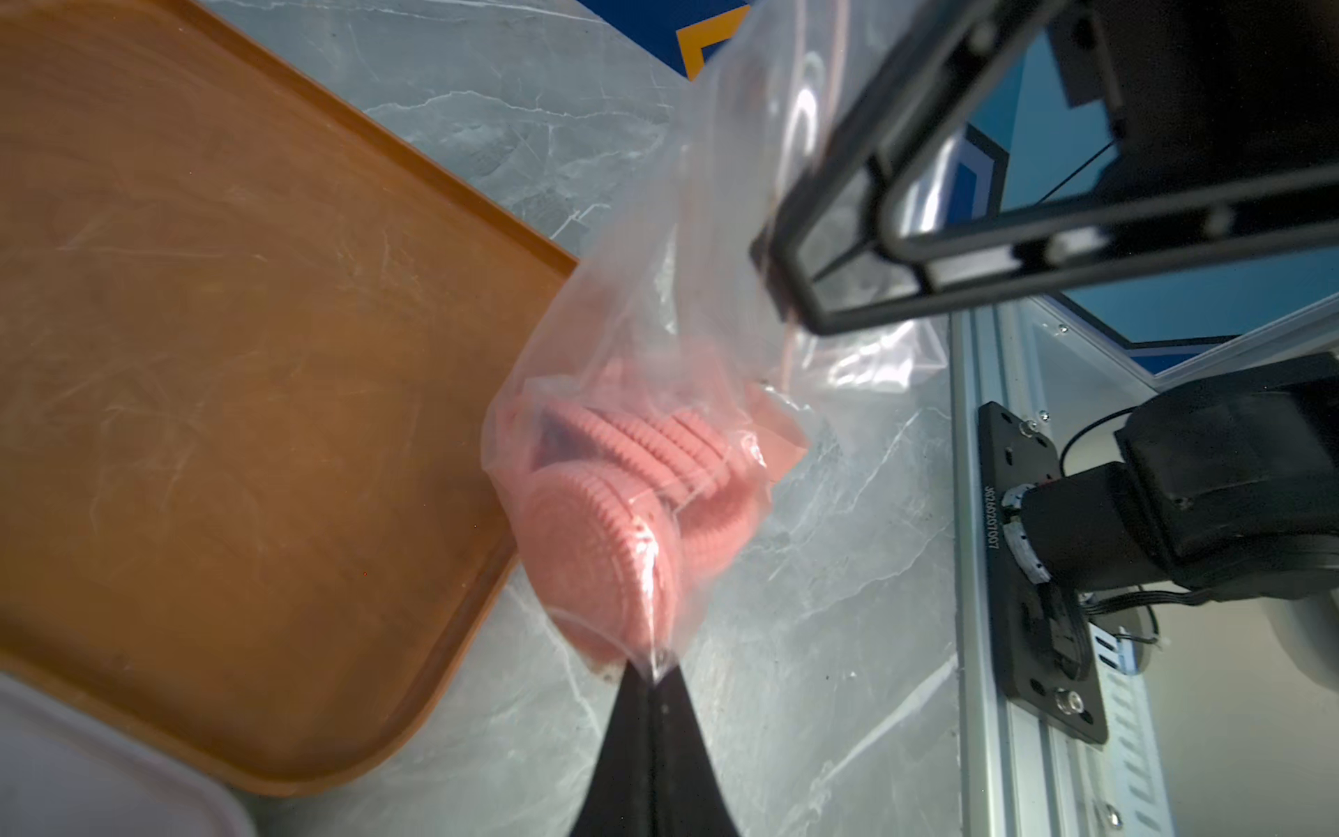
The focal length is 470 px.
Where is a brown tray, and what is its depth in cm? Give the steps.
Pixel: (272, 303)
Edges: (286, 65), (286, 794)
Span in pixels = 794 - 65 = 729 px
Physical span ~ 29.3 cm
Distance = focal length * physical span / span in pixels = 470 * 29.3 / 729 = 18.9 cm
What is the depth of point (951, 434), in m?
0.335
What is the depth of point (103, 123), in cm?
19.6
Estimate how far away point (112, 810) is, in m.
0.121
